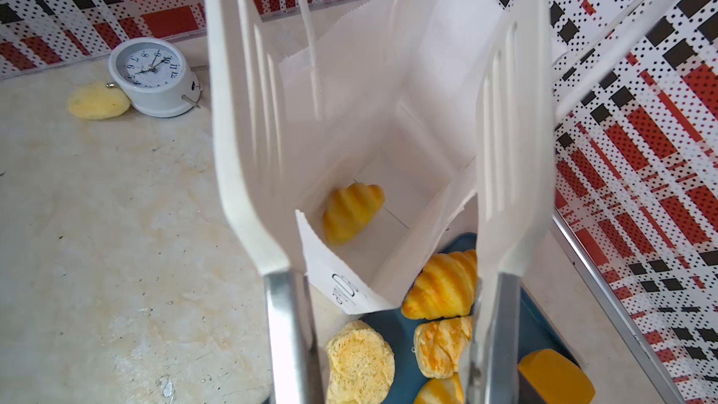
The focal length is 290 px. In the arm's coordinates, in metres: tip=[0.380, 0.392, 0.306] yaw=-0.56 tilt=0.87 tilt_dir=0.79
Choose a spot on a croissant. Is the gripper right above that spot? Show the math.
Croissant: at (443, 292)
Spot straight below the gripper: (340, 349)
Gap right in the picture ≈ 0.123 m
Gap up in the picture ≈ 0.060 m
Picture right, in the arm's axes = (cos(yaw), sin(yaw)) = (cos(-0.56), sin(-0.56)) = (0.847, -0.531)
Picture up, in the arm's axes = (-sin(yaw), cos(yaw)) = (0.531, 0.847)
Move = gap right · picture right + gap up · picture up = 0.123 · (0.847, -0.531) + 0.060 · (0.531, 0.847) = (0.136, -0.014) m
Goal = tip + move = (0.380, 0.392) + (0.136, -0.014) = (0.516, 0.378) m
Length of the move = √(0.136² + (-0.014)²) = 0.137 m
Lined up (within 0.02 m)? 0.137 ≥ 0.02, so no
